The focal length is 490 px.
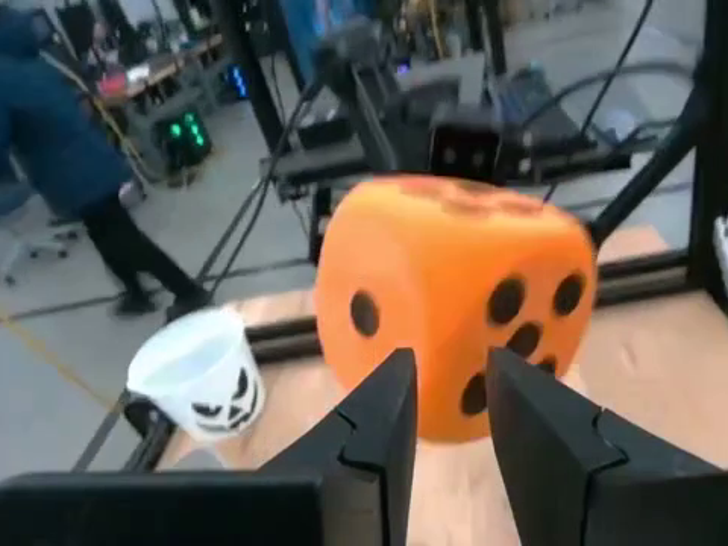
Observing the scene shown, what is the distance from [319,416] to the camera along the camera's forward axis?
24.40 inches

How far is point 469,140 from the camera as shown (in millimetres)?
306

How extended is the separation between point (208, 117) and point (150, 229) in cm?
211.9

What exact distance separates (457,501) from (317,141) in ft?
2.51

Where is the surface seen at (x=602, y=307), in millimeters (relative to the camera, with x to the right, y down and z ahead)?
(317, 45, 627)

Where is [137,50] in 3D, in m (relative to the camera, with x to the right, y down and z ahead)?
(-2.047, -2.016, 4.613)

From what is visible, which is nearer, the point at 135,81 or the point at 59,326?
the point at 59,326

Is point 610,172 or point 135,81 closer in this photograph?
point 610,172

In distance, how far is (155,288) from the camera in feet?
9.60

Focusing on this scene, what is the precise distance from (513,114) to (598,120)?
0.17m

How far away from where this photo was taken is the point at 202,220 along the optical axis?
354.1 centimetres

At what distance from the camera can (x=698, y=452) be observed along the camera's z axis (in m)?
0.43

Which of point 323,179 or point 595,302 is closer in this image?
point 595,302

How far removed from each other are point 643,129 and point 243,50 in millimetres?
748

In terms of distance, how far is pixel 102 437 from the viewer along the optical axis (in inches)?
78.34

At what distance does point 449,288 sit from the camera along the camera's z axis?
5.89 inches

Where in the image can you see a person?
(18,138)

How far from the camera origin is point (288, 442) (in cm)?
60.0
